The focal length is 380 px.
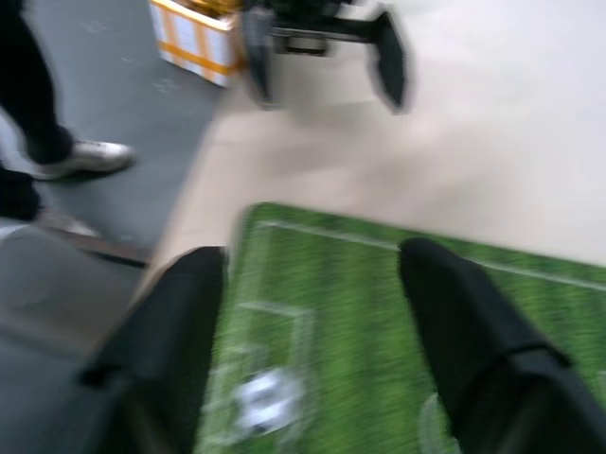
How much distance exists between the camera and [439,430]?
16.2 cm

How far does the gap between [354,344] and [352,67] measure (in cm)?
21.3

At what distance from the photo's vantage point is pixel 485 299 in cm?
7.3

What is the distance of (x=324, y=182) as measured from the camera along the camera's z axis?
22.8 centimetres

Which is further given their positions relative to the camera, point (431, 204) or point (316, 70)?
point (316, 70)

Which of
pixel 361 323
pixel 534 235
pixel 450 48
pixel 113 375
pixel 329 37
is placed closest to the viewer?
pixel 113 375

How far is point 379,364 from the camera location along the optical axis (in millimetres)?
174

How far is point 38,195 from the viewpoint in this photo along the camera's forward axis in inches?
35.59

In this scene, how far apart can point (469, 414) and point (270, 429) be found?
10.7 cm

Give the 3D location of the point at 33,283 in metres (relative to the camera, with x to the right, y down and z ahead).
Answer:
(-0.214, 0.046, 0.299)

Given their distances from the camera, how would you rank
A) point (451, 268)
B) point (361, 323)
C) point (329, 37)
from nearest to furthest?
point (451, 268)
point (361, 323)
point (329, 37)

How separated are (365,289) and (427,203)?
0.240 ft

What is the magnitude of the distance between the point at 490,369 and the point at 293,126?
0.685 feet

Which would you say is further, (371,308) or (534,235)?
(534,235)

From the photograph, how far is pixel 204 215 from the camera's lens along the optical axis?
20.7 centimetres

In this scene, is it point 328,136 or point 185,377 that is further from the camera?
point 328,136

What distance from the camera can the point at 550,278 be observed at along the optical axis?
0.206 metres

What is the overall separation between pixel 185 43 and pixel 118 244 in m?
0.687

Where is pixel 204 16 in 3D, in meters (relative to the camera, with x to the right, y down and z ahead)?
(-0.275, -0.619, 1.090)

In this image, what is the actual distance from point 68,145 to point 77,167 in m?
0.060

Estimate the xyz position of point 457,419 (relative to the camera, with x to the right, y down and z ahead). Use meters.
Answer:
(0.033, 0.040, 0.076)

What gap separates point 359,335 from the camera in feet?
0.591

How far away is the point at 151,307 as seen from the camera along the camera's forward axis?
7.2 cm
